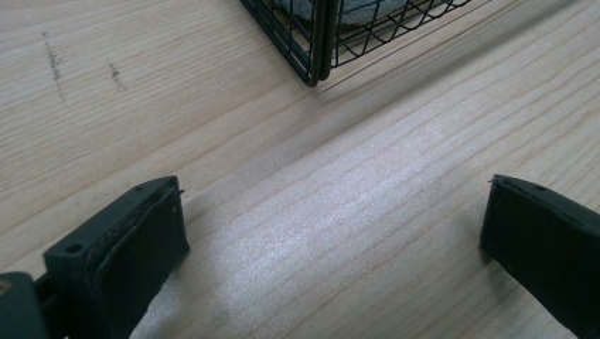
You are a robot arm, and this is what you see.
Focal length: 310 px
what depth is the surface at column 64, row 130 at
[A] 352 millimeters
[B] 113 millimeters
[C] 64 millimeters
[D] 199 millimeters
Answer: B
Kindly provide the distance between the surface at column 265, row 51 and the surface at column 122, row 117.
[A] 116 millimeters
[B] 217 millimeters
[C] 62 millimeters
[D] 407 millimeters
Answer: C
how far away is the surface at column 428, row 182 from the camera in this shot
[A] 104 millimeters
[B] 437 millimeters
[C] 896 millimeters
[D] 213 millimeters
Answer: A
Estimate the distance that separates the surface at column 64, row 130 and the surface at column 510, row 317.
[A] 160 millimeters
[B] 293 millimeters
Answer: A
